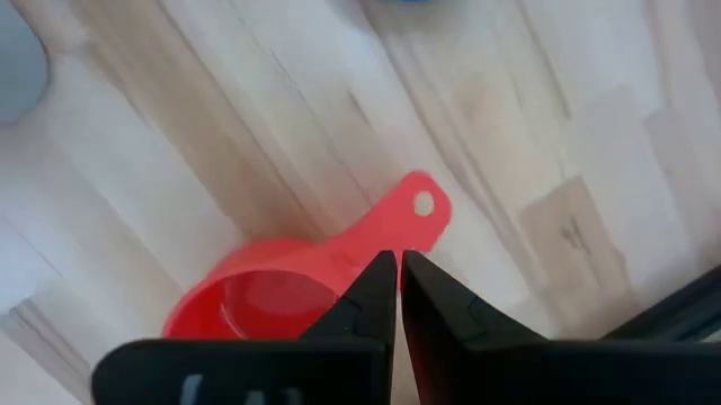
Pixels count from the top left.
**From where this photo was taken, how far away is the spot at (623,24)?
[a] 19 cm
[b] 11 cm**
a

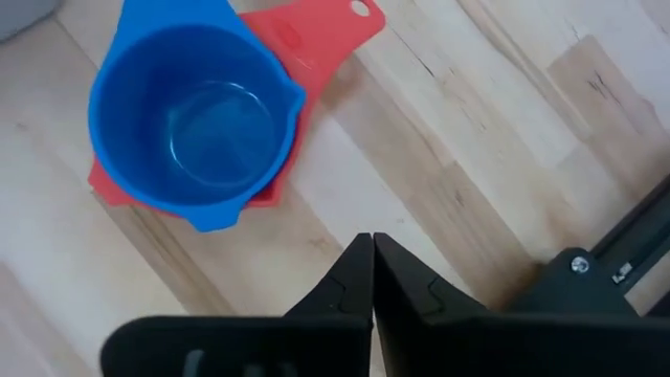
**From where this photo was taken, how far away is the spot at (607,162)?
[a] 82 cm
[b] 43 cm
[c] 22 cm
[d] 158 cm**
c

